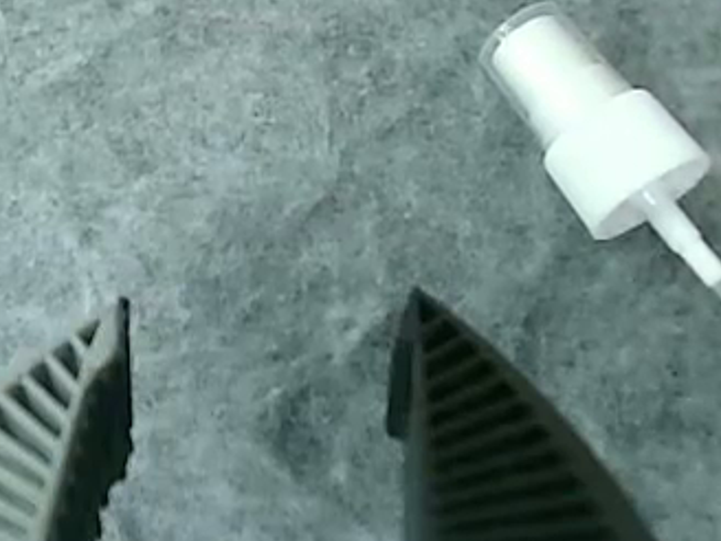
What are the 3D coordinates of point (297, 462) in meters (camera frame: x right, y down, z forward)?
(-0.011, 0.032, 0.168)

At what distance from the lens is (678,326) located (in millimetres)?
174

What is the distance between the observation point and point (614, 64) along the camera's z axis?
0.596 feet

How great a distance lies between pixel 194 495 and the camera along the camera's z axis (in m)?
0.166

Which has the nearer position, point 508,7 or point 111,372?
point 111,372

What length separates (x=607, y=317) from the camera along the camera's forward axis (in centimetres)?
17.4

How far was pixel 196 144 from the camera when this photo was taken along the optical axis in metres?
0.174

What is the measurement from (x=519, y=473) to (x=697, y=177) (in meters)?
0.078

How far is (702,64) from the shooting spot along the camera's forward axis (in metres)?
0.183

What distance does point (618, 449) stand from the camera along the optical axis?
0.171 meters

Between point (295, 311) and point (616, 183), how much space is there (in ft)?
0.182

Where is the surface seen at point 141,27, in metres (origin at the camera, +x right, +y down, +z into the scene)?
(-0.040, -0.044, 0.176)

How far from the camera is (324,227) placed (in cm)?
17.4

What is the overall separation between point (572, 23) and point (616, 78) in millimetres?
18

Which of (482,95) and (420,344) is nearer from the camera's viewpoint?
(420,344)

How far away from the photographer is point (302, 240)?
0.568 ft

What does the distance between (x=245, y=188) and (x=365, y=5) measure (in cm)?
4.0

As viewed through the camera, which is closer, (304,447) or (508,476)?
(508,476)

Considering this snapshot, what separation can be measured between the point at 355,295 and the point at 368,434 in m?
0.023

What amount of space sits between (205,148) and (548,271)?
0.062m

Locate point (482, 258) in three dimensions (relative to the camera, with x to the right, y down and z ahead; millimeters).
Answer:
(21, -2, 175)
